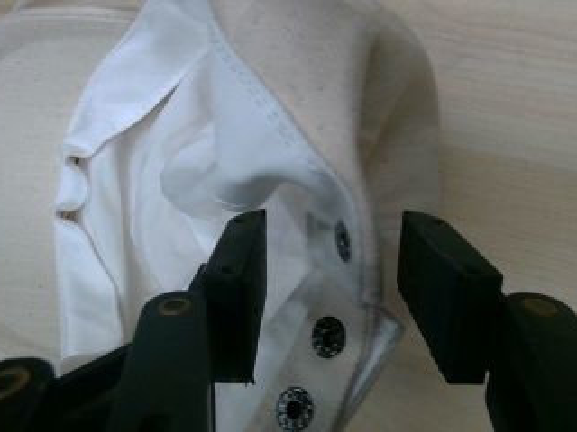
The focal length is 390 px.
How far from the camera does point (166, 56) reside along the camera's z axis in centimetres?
18.5

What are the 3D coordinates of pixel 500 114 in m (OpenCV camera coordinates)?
(0.083, -0.040, 0.150)

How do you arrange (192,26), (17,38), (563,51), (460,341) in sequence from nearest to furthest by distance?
(460,341)
(563,51)
(192,26)
(17,38)

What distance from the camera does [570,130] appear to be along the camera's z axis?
14.1cm

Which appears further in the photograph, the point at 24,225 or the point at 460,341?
the point at 24,225

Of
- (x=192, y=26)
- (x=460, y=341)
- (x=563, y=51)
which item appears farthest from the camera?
(x=192, y=26)

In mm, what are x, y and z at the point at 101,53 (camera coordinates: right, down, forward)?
(-102, -89, 216)

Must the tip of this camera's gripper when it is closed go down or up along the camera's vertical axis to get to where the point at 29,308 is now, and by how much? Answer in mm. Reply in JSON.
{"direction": "down", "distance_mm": 51}

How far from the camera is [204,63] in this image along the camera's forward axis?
0.598 feet

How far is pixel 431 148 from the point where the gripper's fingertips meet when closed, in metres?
0.068

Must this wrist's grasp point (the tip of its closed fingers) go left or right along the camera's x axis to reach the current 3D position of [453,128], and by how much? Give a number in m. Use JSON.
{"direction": "right", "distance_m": 0.054}

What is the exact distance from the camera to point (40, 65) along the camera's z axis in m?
0.237

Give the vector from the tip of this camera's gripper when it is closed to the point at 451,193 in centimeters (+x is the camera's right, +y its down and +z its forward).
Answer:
(5.4, -1.6, 4.5)

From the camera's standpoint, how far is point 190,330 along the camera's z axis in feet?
0.207

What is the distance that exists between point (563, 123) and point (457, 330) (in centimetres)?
11.5

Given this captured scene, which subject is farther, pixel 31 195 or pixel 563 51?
pixel 31 195

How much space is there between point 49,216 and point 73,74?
0.085 meters

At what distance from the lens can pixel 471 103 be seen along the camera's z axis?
0.153 metres

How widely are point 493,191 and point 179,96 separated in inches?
5.70

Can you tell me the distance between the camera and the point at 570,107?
0.141m

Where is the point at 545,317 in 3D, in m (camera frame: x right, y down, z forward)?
(0.042, 0.017, 0.063)

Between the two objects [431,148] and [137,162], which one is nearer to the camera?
[431,148]

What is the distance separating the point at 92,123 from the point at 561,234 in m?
0.215

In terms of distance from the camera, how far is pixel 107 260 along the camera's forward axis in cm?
20.1

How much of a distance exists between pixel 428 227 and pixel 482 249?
79 mm

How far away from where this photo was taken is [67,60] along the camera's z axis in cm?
22.9
